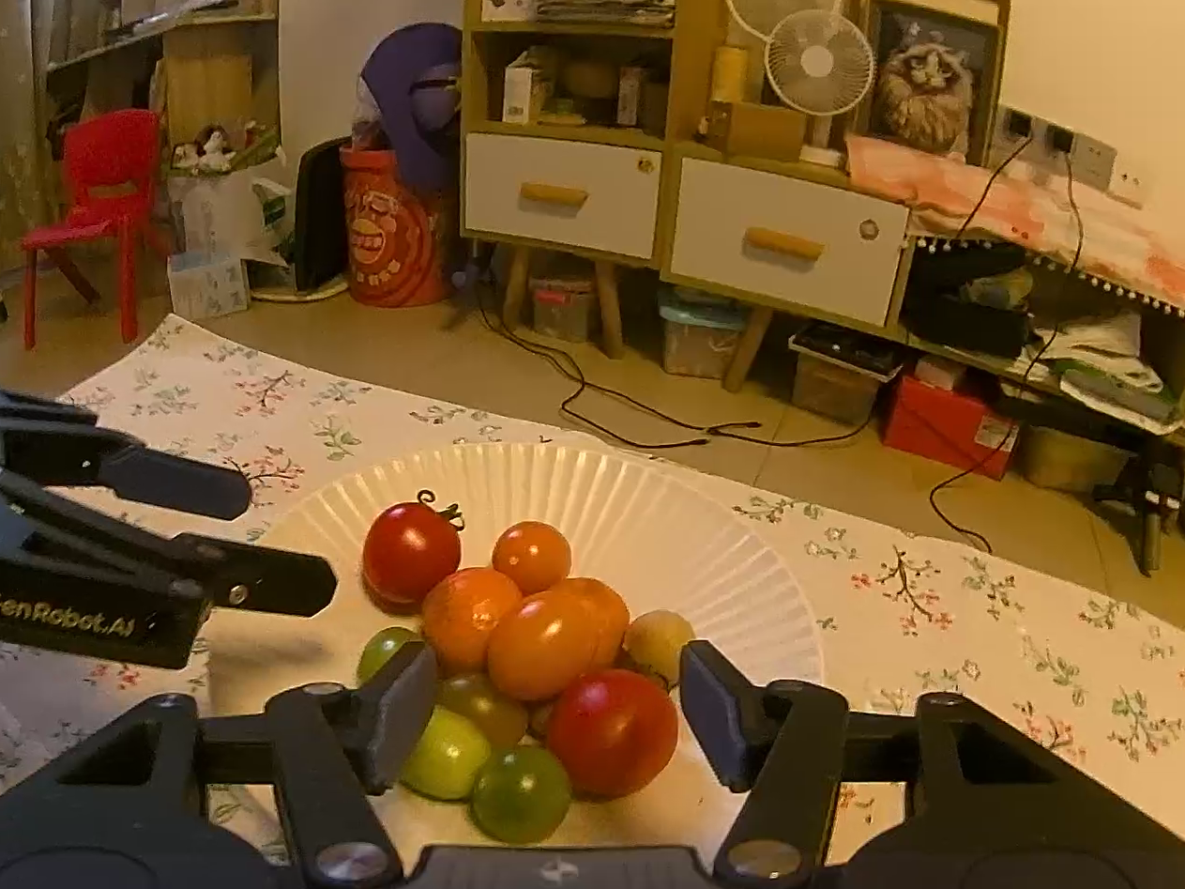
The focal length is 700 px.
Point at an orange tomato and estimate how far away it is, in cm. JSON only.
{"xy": [533, 552], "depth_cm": 25.9}
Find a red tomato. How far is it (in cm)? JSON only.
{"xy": [611, 730], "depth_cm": 18.9}
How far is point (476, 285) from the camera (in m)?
1.351
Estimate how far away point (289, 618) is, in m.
0.238
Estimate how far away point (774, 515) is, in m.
0.343
